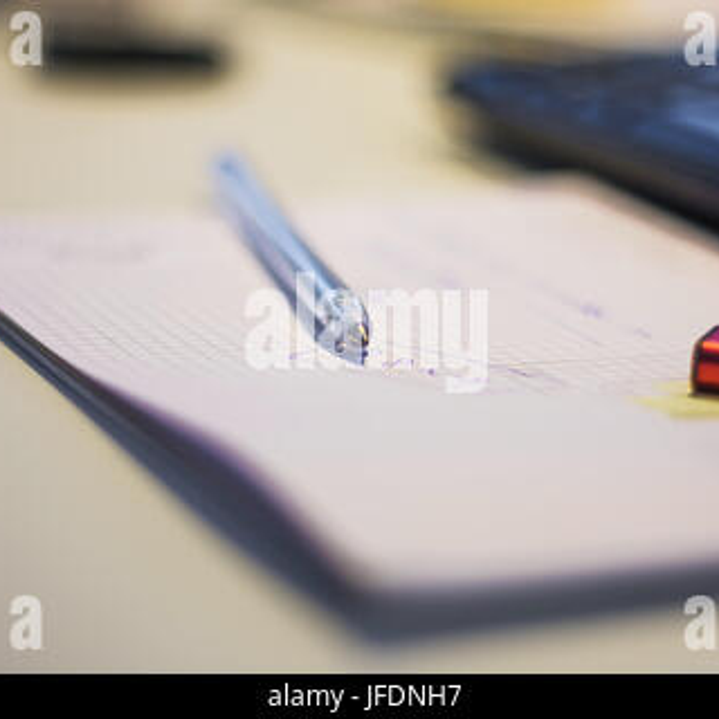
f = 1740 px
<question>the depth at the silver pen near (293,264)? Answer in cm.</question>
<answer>46 cm.</answer>
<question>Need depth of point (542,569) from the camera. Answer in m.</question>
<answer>0.32 m.</answer>
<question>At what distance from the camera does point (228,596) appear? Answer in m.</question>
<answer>0.34 m.</answer>
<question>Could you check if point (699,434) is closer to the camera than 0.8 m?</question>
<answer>Yes.</answer>
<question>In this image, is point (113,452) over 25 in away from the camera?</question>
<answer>No.</answer>
